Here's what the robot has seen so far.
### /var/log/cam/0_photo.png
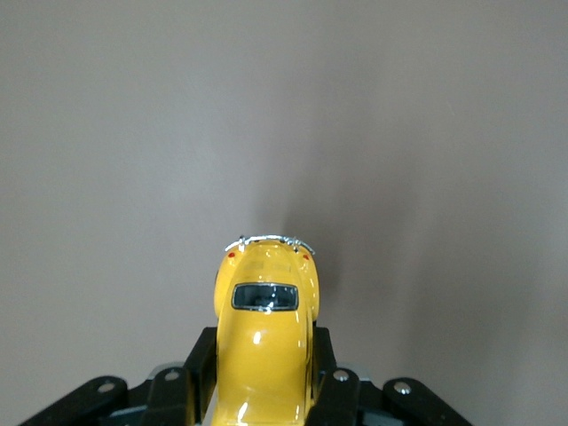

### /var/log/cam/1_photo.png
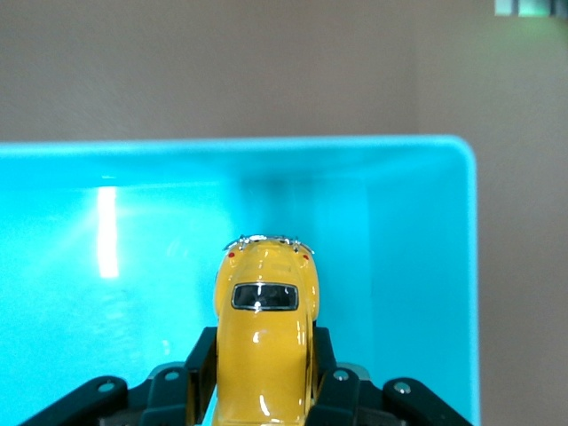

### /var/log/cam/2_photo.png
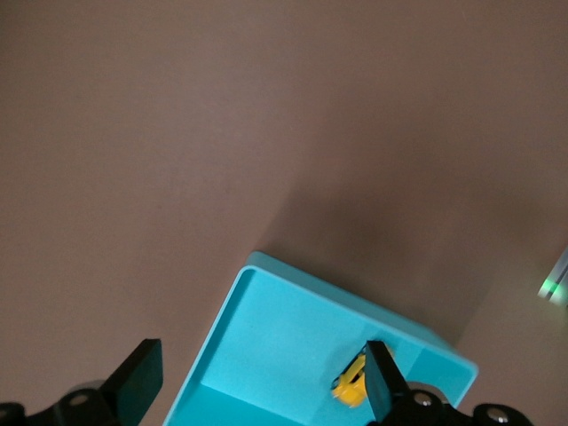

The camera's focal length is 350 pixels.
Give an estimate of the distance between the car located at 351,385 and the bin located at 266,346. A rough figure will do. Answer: 13cm
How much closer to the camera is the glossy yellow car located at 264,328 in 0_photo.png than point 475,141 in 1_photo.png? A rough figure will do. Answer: 14cm
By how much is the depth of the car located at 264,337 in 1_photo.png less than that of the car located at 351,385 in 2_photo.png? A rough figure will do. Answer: 36cm
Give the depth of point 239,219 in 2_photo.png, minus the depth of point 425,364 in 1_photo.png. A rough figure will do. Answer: 26cm
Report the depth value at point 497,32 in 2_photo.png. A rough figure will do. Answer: 44cm
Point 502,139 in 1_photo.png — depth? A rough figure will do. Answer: 27cm
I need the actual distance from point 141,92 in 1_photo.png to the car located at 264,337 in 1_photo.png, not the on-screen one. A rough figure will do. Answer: 18cm
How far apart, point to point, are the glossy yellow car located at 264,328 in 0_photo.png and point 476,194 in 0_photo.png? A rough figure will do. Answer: 28cm
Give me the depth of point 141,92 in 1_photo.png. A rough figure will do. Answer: 22cm
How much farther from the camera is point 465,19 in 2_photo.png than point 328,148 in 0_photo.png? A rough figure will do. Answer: 12cm
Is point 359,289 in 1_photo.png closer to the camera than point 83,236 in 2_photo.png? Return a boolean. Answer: True
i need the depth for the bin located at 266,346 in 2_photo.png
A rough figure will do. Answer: 49cm
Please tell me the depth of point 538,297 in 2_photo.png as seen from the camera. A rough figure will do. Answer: 51cm
